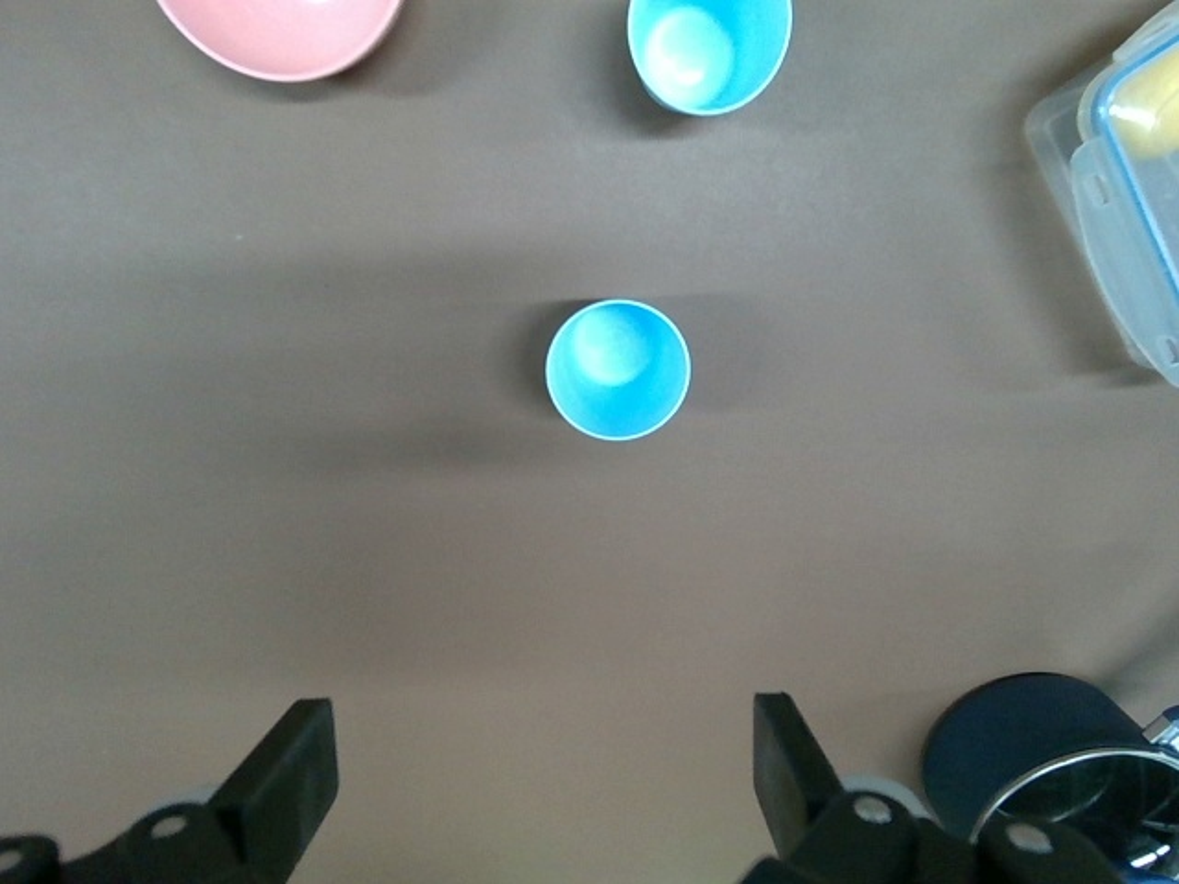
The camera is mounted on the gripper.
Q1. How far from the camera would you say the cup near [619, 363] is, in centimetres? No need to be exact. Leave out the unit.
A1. 45

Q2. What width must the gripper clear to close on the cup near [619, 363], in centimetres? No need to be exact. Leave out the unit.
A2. 8

